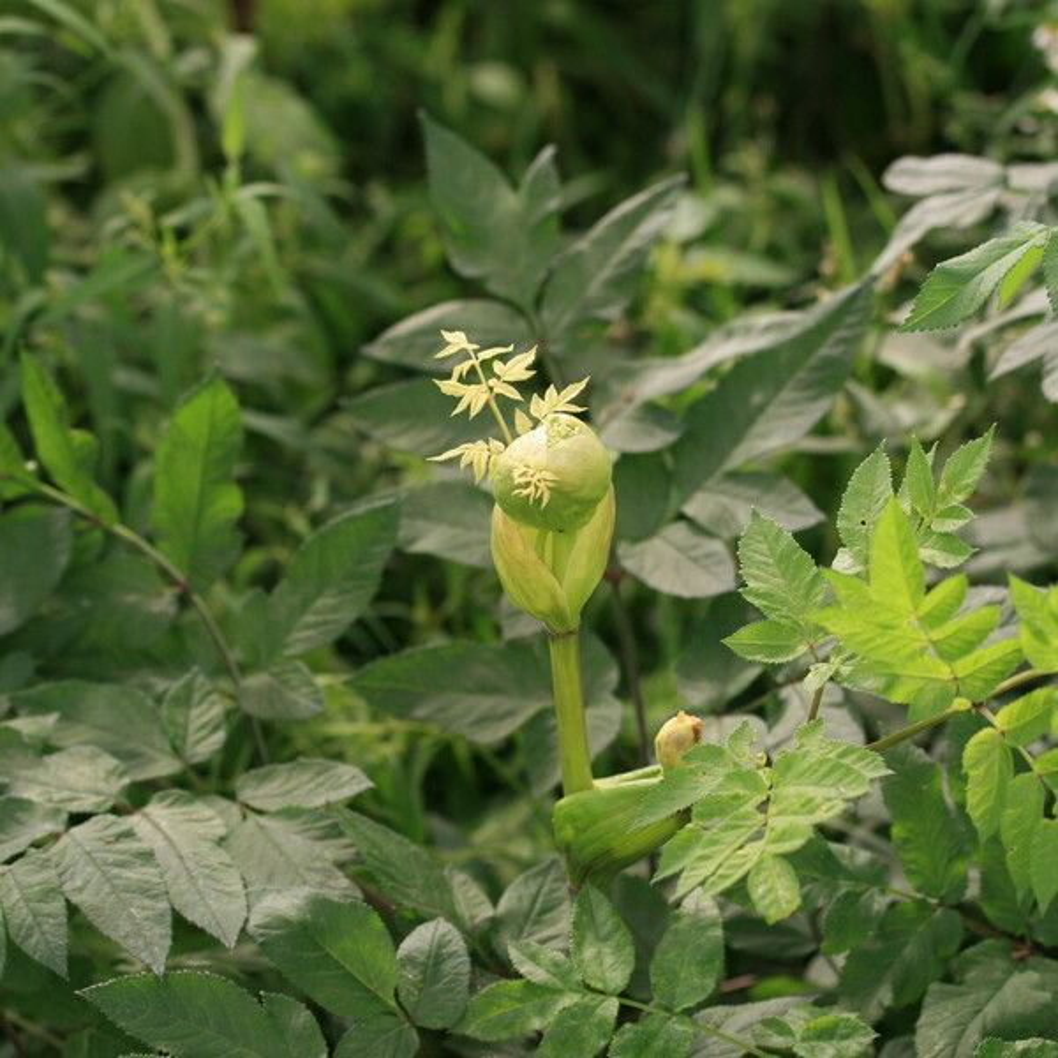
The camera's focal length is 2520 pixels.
breadth of the twig seen at x=170, y=573 (cm): 0.5
the plant stem seen at x=632, y=669 width, estimated (cm): 0.5
the light green leaf seen at x=200, y=485 width estimate (cm): 3.1
the light green leaf seen at x=200, y=485 size along longest axis (cm): 7.7
